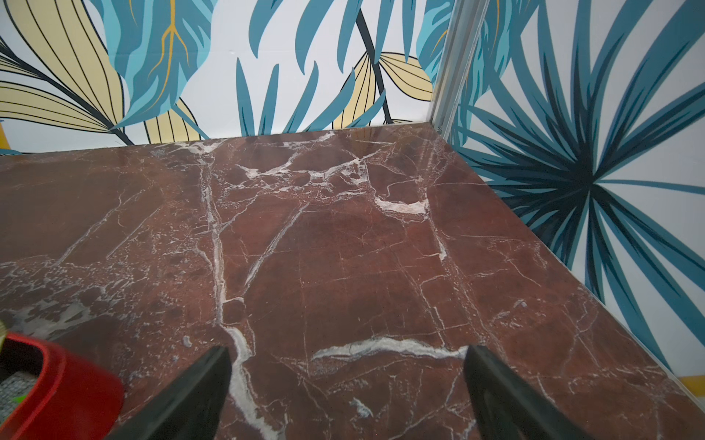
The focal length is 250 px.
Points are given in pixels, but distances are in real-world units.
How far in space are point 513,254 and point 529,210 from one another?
12.6cm

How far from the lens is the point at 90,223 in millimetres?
261

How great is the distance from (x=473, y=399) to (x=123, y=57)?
0.489 m

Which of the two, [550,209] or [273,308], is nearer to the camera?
[273,308]

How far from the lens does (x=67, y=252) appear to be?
236mm

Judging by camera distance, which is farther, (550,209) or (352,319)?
(550,209)

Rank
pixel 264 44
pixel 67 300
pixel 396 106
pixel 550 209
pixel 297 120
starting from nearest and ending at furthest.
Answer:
pixel 67 300 < pixel 550 209 < pixel 264 44 < pixel 297 120 < pixel 396 106

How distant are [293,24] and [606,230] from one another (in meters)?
0.448

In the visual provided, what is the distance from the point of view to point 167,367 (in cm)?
17.3

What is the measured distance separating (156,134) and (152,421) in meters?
0.448

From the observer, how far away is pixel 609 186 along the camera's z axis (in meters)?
0.250

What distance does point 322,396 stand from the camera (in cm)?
16.6

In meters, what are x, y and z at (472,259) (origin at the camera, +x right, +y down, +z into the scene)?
(0.127, 0.040, 0.247)

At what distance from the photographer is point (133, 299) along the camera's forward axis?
0.206 meters

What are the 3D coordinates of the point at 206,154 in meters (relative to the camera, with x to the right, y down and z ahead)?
(-0.202, -0.084, 0.357)

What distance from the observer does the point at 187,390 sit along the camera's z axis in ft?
0.235

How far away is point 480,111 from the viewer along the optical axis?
0.402m

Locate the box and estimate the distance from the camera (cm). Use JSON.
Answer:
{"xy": [76, 377], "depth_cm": 13.0}
